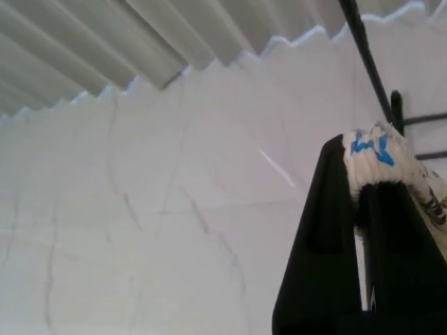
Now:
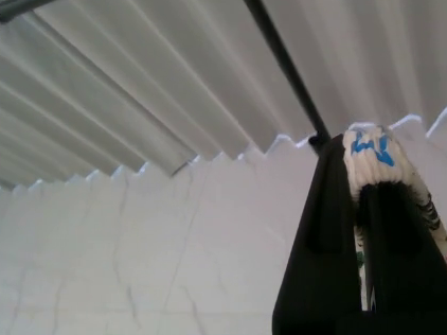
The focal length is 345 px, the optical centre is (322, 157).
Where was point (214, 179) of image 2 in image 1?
[207, 87]
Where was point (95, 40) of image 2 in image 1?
out of view
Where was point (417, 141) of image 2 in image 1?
[419, 26]
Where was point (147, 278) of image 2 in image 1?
[144, 185]
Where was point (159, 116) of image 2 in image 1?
[144, 14]
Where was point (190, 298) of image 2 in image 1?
[189, 197]
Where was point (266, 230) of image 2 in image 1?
[264, 127]
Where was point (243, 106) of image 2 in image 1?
out of view
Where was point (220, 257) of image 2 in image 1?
[218, 157]
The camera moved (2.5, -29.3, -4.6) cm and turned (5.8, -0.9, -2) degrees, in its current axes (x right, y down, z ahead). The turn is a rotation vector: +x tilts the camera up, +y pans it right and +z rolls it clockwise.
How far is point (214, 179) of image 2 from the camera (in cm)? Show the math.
Match in image 1: (207, 87)
Lens distortion: small
With the camera's turn undone = (207, 87) rotated by (-5.8, 0.9, 2) degrees = (217, 119)
Shift in y = 119 − 179 = -60 px
Pixels from centre = 119 − 157 = -38 px
Depth = (focal length × move down − pixels from centre × move ahead) ÷ shift = (345 × (-29.3) − (-38) × (-4.6)) ÷ (-60) = (-10108.5 − 174.8) ÷ (-60) = -10283.3 ÷ (-60) = 171.4 cm
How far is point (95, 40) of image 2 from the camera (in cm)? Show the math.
Match in image 1: out of view, so can't triangulate
Estimated depth ≈ 121.6 cm
